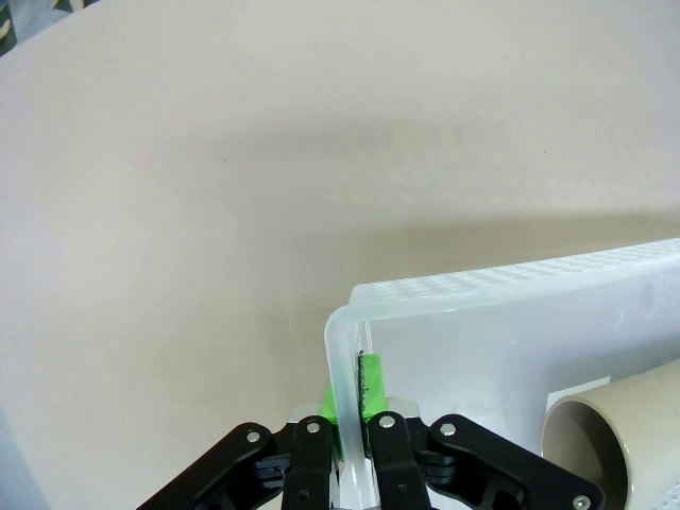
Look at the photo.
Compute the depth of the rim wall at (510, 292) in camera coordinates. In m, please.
0.116 m
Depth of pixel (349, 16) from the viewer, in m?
0.185 m
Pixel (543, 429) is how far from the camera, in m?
0.189 m
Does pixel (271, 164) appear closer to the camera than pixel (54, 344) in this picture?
yes
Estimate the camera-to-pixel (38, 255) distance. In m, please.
0.232 m
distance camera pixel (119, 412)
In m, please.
0.249 m
